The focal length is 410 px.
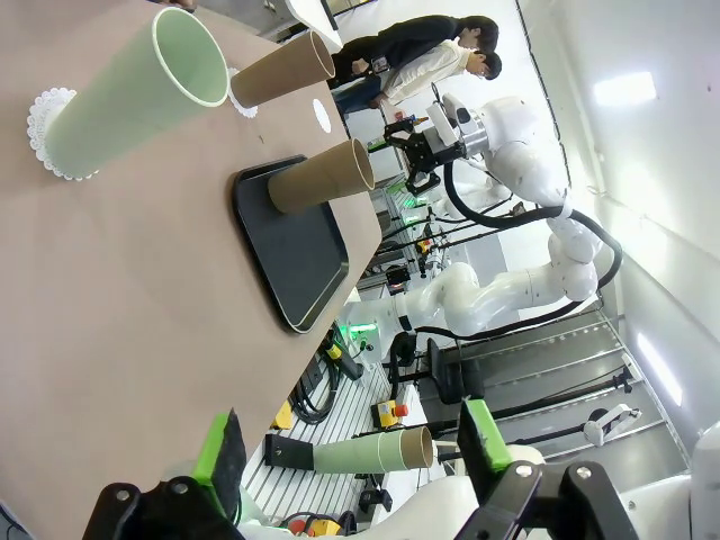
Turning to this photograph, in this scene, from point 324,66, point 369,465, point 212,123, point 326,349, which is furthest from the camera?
point 326,349

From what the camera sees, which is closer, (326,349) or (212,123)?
(212,123)

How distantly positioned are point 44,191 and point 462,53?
7.809 ft

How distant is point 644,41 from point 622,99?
601 mm

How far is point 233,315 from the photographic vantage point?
0.482 metres

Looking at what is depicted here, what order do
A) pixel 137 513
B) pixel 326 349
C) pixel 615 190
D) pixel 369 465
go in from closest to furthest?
pixel 137 513 < pixel 369 465 < pixel 326 349 < pixel 615 190

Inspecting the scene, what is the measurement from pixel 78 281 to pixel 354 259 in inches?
27.74

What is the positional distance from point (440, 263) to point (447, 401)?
1127 millimetres

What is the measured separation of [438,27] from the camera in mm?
1926

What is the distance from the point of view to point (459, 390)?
2980mm

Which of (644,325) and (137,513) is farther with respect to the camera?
(644,325)

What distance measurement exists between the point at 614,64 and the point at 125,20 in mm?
3283

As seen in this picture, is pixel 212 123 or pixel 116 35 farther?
pixel 212 123

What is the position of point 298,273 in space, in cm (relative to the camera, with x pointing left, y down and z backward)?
(10.1, -0.4, -66.7)

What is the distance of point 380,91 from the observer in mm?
2133

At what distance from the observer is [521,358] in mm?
3810

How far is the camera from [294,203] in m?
0.636

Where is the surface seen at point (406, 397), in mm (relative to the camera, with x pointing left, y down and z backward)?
(-153, 402, -1311)

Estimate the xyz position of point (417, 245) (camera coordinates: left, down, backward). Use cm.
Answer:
(-34.0, -18.1, -240.1)

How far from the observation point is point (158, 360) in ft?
1.149

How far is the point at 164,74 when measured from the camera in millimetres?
217

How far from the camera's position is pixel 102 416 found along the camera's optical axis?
272 mm

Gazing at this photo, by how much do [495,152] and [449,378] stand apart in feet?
8.067
